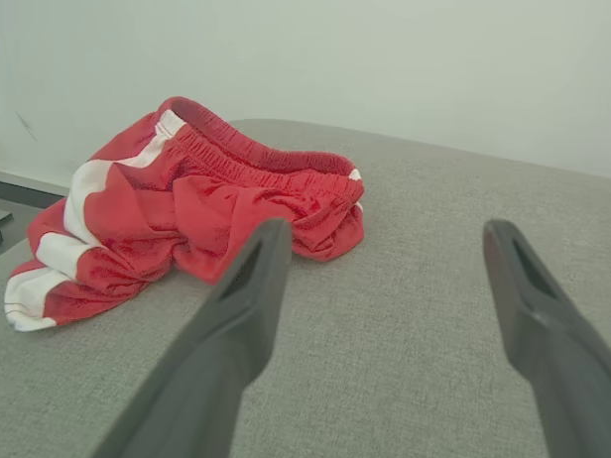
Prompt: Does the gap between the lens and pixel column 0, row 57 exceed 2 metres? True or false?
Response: False.

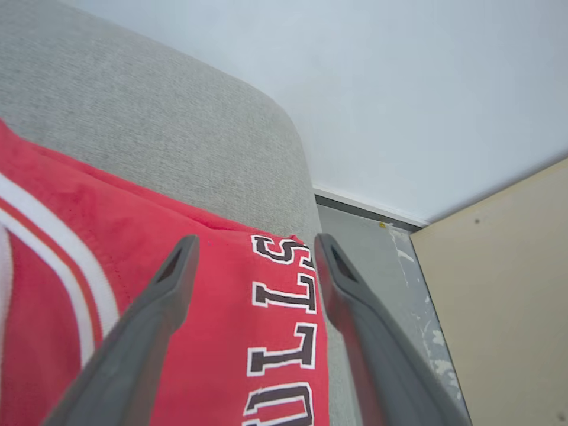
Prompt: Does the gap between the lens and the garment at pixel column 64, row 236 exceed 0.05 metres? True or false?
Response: True.

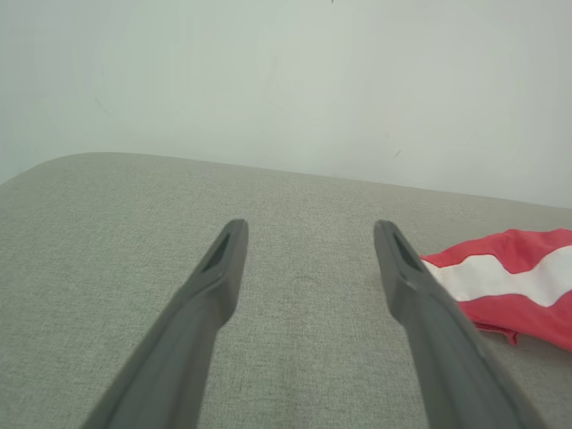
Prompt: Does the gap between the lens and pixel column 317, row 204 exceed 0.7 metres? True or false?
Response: False.

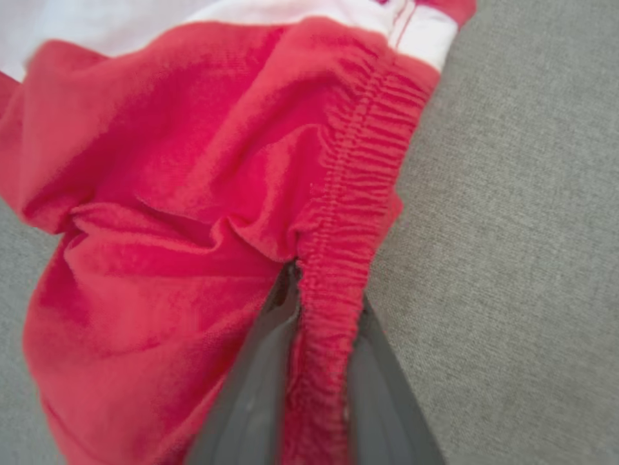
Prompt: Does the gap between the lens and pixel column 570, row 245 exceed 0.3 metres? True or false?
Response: False.

